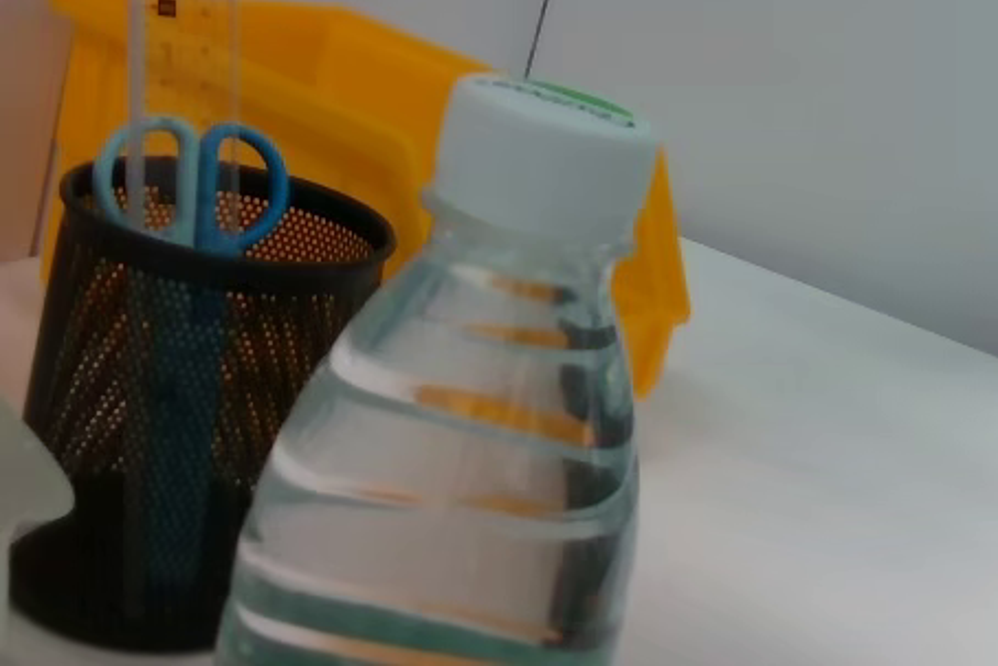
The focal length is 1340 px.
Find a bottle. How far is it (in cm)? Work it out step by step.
Location: (442, 517)
Edge pixels: (323, 363), (632, 422)
Size in pixels = √((632 - 323)² + (422 - 363)²) = 315 px
True size ≈ 4.9 cm
Distance = focal length × true size / size in pixels = 1340 × 4.9 / 315 = 20.8 cm
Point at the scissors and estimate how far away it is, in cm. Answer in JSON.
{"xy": [192, 227], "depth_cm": 35.8}
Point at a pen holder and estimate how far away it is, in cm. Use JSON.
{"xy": [179, 352], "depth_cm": 31.6}
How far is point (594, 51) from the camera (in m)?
0.911
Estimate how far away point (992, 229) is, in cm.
85.7
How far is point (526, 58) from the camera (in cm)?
91.3
